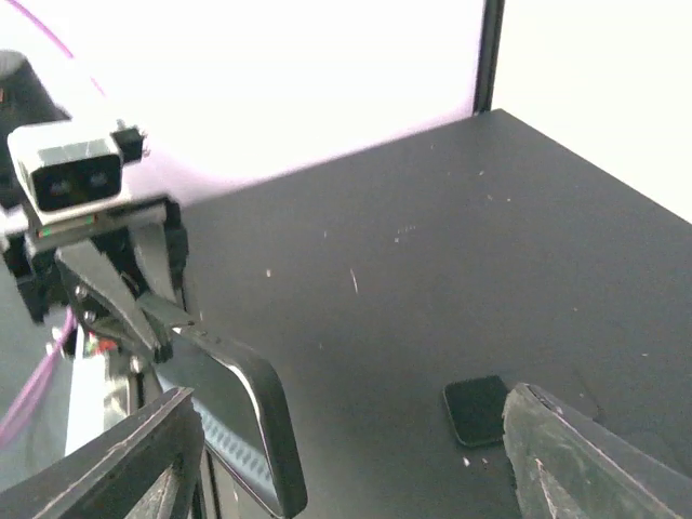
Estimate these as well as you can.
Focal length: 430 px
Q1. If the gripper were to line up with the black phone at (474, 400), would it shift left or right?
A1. Right.

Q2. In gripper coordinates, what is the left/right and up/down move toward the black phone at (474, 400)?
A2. 13 centimeters right, then 26 centimeters down.

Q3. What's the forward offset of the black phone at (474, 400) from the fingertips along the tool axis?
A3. About 27 centimeters.

